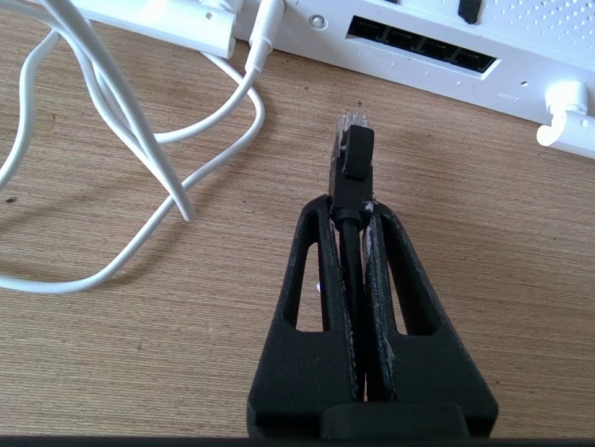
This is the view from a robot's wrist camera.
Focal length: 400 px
shallower of the spot at 436,413 and the router located at 535,56 = The spot at 436,413
the spot at 61,113 depth estimate = 5.2 inches
the spot at 343,22 observed depth = 5.3 inches
